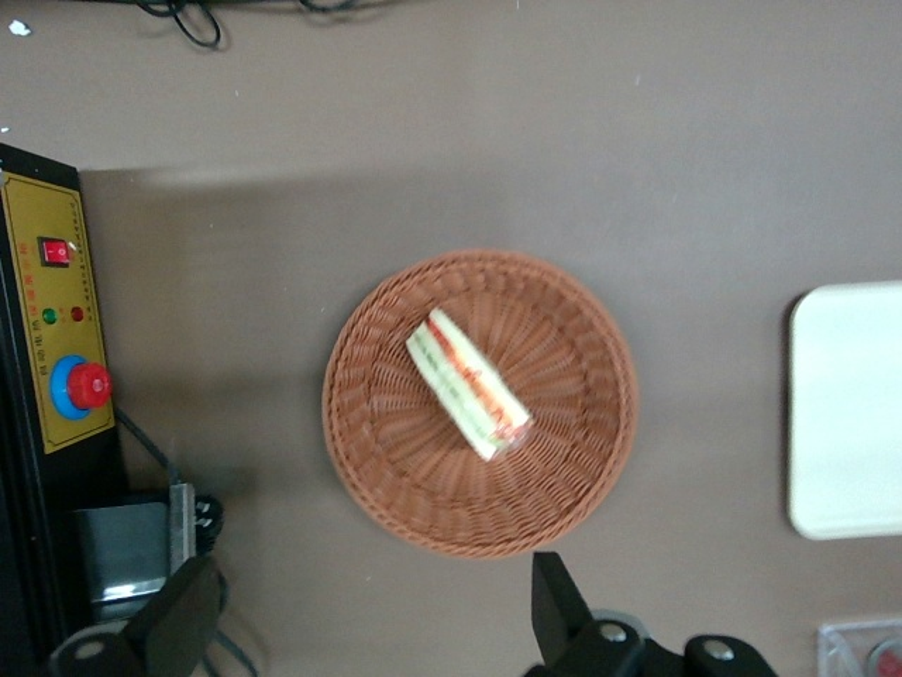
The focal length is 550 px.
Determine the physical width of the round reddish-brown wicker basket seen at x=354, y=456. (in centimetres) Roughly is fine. 30
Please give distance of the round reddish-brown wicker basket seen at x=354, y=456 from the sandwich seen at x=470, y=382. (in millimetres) 143
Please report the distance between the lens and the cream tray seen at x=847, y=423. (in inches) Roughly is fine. 23
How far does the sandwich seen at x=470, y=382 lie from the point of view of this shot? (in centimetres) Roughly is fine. 48
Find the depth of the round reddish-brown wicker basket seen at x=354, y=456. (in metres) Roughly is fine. 0.53
